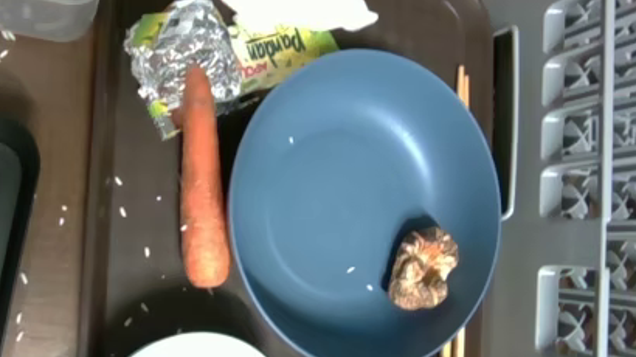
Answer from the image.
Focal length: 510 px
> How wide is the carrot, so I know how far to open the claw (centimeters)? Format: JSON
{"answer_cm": 2.2}
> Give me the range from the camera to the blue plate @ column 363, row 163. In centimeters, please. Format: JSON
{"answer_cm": 36.4}
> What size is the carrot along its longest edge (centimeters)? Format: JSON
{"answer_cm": 13.0}
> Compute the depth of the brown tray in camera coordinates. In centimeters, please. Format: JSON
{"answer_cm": 39.2}
